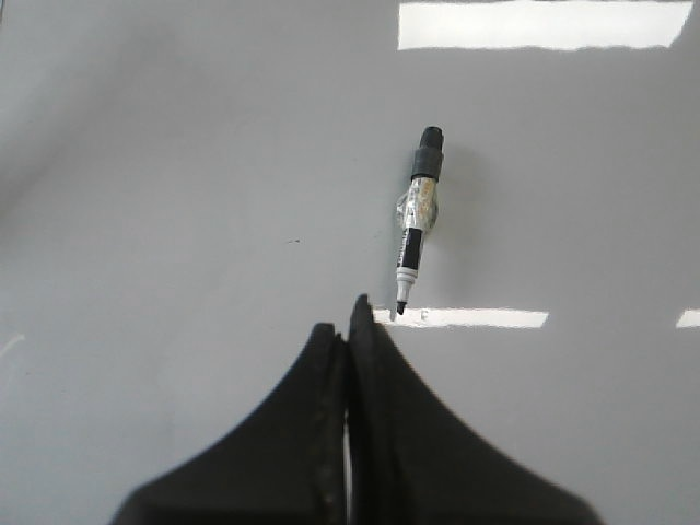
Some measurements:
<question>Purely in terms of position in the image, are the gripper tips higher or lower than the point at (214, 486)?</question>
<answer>Higher</answer>
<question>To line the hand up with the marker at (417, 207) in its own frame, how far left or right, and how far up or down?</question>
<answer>Right 0.050 m and down 0.037 m</answer>
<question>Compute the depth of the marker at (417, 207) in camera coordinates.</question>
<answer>0.372 m</answer>
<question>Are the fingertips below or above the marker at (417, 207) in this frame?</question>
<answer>Below</answer>
